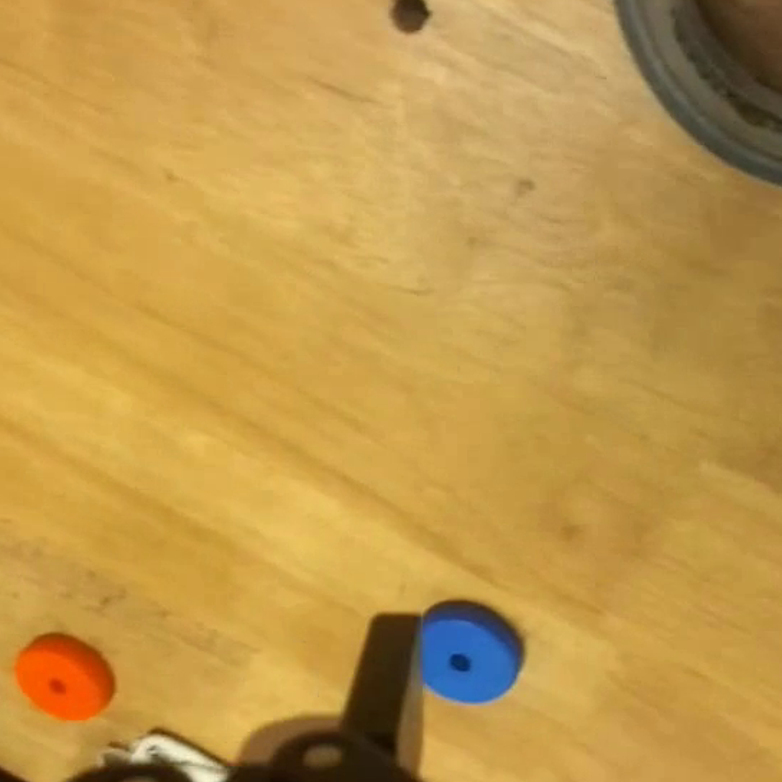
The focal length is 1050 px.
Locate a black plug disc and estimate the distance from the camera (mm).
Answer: I can't see the black plug disc here.
Point to an orange disc.
Answer: x=65, y=677
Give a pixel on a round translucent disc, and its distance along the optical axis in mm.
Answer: This photo doesn't show any round translucent disc.
Give a pixel on a blue disc, and its distance along the optical axis in mm.
Answer: x=472, y=654, 350 millimeters
